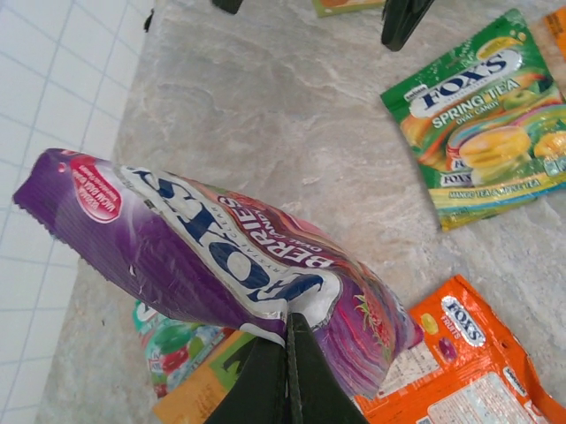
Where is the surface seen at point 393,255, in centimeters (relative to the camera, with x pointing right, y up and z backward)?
(11.1, -4.2, -34.6)

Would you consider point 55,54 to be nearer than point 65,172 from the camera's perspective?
No

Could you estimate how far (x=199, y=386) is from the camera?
0.34 metres

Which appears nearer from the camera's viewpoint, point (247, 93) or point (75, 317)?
point (247, 93)

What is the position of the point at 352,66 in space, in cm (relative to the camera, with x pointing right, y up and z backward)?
(8.5, 17.7, -41.6)

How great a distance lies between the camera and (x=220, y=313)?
0.09 metres

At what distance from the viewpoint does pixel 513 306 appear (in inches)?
11.48

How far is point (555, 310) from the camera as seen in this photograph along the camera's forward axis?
0.913 ft

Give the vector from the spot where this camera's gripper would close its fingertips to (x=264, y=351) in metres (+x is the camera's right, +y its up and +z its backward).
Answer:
(-0.005, 0.004, 0.024)

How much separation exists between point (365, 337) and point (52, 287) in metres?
0.61

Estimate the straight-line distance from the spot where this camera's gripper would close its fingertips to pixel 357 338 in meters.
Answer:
0.02

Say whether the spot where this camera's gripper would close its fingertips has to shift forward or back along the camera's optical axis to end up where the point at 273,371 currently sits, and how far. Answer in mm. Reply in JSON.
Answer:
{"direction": "back", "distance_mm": 31}

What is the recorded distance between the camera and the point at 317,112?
42.2 cm

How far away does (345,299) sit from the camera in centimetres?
10.1

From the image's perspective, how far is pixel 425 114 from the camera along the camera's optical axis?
336mm

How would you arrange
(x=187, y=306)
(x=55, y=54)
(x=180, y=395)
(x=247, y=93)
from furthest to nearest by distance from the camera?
(x=55, y=54)
(x=247, y=93)
(x=180, y=395)
(x=187, y=306)

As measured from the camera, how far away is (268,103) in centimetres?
46.1

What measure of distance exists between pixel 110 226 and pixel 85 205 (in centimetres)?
1.2

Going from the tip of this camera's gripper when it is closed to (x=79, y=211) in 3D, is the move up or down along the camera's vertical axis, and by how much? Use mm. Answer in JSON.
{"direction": "up", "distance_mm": 34}

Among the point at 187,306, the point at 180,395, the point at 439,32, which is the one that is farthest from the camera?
the point at 439,32

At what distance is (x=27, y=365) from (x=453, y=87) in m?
0.70

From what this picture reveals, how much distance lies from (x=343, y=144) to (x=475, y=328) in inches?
8.90

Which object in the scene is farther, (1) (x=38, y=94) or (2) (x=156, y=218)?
(1) (x=38, y=94)

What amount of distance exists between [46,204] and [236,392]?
0.09 meters

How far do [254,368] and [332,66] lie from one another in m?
0.42

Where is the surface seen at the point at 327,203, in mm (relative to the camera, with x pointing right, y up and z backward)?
(51, 11, -390)

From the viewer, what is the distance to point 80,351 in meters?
0.52
